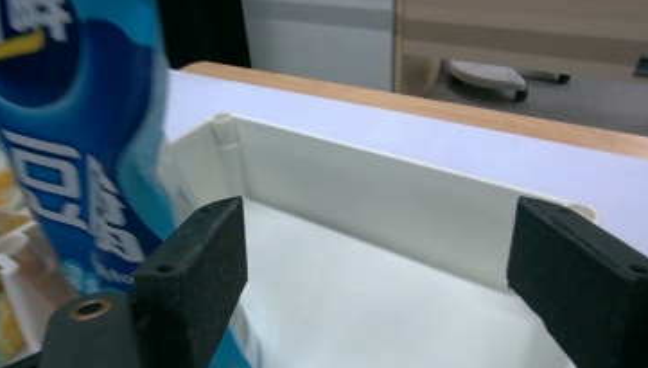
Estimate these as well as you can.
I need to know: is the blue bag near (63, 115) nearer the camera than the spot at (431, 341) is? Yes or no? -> yes
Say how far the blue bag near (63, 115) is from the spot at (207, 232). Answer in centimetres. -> Around 9.3 centimetres.
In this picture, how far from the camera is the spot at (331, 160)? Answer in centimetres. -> Looks like 30.3 centimetres.
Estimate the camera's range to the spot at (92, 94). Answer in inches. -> Maybe 5.3 inches.
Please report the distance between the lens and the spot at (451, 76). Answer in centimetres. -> 208.8 centimetres or so.
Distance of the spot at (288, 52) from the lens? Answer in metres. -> Around 1.772 metres.
